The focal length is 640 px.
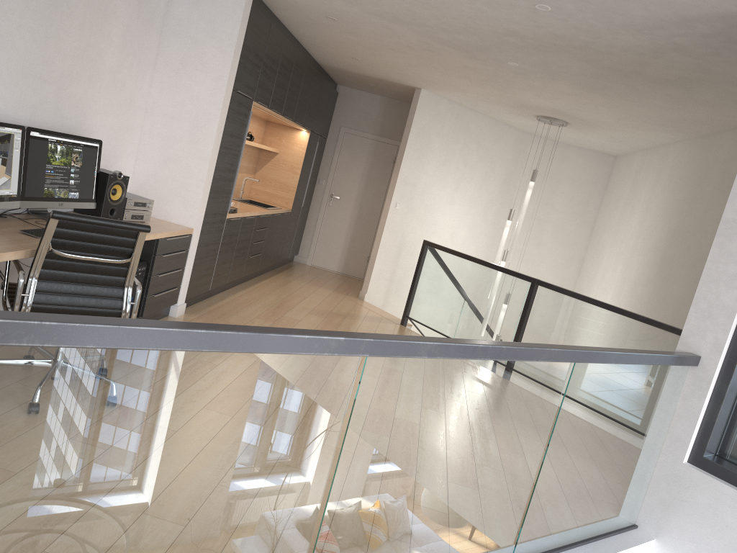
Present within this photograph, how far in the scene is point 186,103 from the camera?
5022mm

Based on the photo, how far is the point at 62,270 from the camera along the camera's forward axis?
3.10m

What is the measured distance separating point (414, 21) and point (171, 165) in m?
2.20

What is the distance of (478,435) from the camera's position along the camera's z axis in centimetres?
210

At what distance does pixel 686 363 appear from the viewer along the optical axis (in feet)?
9.49

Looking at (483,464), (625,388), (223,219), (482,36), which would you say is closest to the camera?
(483,464)

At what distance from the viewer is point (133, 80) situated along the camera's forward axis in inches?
187

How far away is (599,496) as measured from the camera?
278 centimetres

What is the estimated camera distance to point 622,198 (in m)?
8.21

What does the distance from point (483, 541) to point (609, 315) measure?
3.55 metres

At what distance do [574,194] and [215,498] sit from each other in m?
8.56

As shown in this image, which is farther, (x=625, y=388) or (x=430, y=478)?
(x=625, y=388)

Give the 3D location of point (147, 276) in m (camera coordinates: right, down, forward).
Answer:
(-1.58, 0.00, 4.57)

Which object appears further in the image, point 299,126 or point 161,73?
point 299,126

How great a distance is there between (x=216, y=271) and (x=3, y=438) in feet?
16.0

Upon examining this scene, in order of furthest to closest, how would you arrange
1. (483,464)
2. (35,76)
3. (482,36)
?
(482,36) → (35,76) → (483,464)

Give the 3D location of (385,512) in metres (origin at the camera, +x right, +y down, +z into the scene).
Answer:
(0.05, 0.71, 1.92)

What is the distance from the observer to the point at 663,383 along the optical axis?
113 inches

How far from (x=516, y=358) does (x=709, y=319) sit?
142 centimetres

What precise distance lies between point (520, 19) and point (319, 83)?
4400 millimetres

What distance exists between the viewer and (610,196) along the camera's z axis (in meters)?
8.78

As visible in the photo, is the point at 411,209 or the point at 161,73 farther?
the point at 411,209

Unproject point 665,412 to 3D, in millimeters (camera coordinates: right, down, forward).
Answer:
(1376, 629, 2958)
